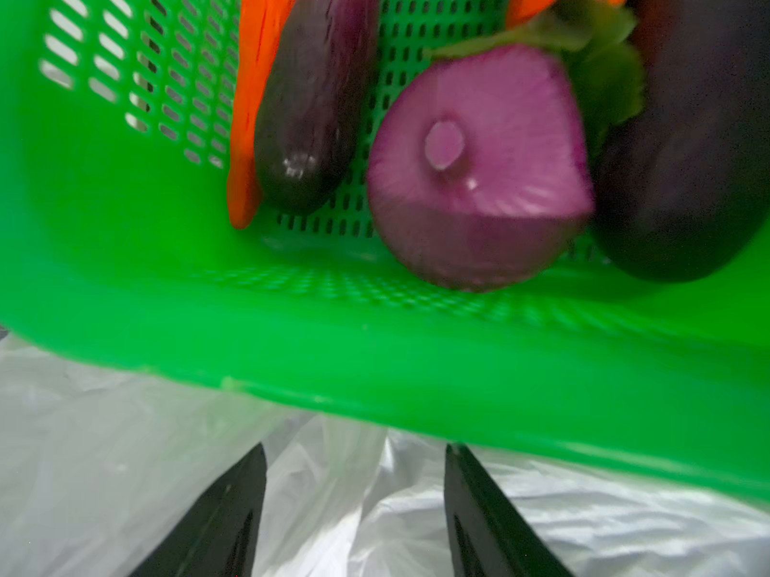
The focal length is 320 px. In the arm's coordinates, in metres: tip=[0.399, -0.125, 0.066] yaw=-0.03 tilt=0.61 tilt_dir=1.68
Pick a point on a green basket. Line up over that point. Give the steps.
Green basket: pixel (83, 199)
Going straight down, the gripper lands at: (359, 414)
Gap right in the image ~ -0.076 m
Gap up in the image ~ 0.073 m
Image right, in the arm's axes = (cos(yaw), sin(yaw)) = (cos(-0.03), sin(-0.03)) = (1.000, -0.030)
Image up, in the arm's axes = (-sin(yaw), cos(yaw)) = (0.030, 1.000)
Move = gap right * image right + gap up * image up = -0.076 * (1.000, -0.030) + 0.073 * (0.030, 1.000) = (-0.074, 0.075) m
New position = tip + move = (0.399, -0.125) + (-0.074, 0.075) = (0.325, -0.050) m
Length of the move = sqrt((-0.074)**2 + 0.075**2) = 0.105 m
Lined up to begin with (within 0.02 m)? 0.105 >= 0.02, so no
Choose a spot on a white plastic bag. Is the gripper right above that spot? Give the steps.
White plastic bag: pixel (33, 474)
Going straight down, the gripper lands at: (359, 414)
Gap right in the image ~ -0.167 m
Gap up in the image ~ -0.032 m
Image right, in the arm's axes = (cos(yaw), sin(yaw)) = (cos(-0.03), sin(-0.03)) = (1.000, -0.030)
Image up, in the arm's axes = (-sin(yaw), cos(yaw)) = (0.030, 1.000)
Move = gap right * image right + gap up * image up = -0.167 * (1.000, -0.030) + (-0.032) * (0.030, 1.000) = (-0.168, -0.027) m
New position = tip + move = (0.399, -0.125) + (-0.168, -0.027) = (0.231, -0.152) m
Length of the move = sqrt((-0.168)**2 + (-0.027)**2) = 0.170 m
Lined up (within 0.02 m)? 0.170 >= 0.02, so no
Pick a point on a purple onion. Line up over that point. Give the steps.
Purple onion: pixel (478, 165)
Going straight down, the gripper lands at: (359, 414)
Gap right in the image ~ 0.036 m
Gap up in the image ~ 0.077 m
Image right, in the arm's axes = (cos(yaw), sin(yaw)) = (cos(-0.03), sin(-0.03)) = (1.000, -0.030)
Image up, in the arm's axes = (-sin(yaw), cos(yaw)) = (0.030, 1.000)
Move = gap right * image right + gap up * image up = 0.036 * (1.000, -0.030) + 0.077 * (0.030, 1.000) = (0.038, 0.076) m
New position = tip + move = (0.399, -0.125) + (0.038, 0.076) = (0.437, -0.049) m
Length of the move = sqrt(0.038**2 + 0.076**2) = 0.085 m
Lined up to begin with (within 0.02 m)? 0.085 >= 0.02, so no
